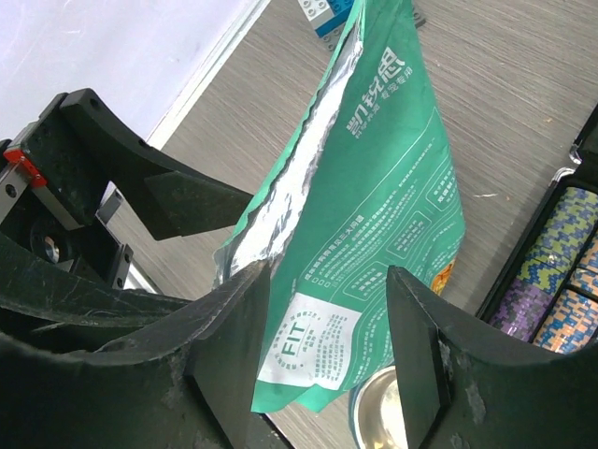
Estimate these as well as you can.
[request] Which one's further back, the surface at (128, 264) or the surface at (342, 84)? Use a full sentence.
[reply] Looking at the surface at (128, 264) and the surface at (342, 84), the one further back is the surface at (128, 264).
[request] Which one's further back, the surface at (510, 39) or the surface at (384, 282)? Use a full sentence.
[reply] Looking at the surface at (510, 39) and the surface at (384, 282), the one further back is the surface at (510, 39).
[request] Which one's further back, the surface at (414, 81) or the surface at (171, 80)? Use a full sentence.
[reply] Looking at the surface at (414, 81) and the surface at (171, 80), the one further back is the surface at (171, 80).
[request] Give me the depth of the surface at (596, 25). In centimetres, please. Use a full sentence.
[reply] Looking through the camera, the surface at (596, 25) is about 42.4 centimeters away.
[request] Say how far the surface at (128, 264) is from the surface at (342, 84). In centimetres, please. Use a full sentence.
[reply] The real-world distance between the surface at (128, 264) and the surface at (342, 84) is approximately 18.1 centimeters.
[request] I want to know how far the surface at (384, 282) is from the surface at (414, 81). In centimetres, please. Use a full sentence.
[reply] From the surface at (384, 282) to the surface at (414, 81) it is 12.6 centimeters.
